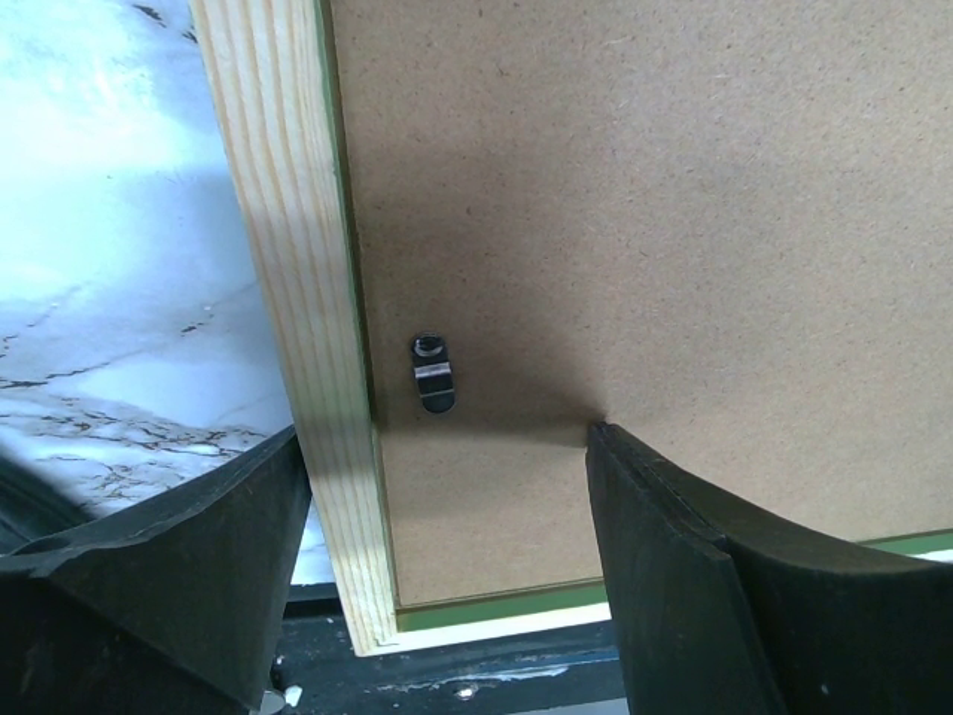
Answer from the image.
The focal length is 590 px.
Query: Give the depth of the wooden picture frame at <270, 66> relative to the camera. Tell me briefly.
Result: Approximately 3.2 inches.
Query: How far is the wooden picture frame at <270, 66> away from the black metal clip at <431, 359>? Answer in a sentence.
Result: My estimate is 2.6 inches.
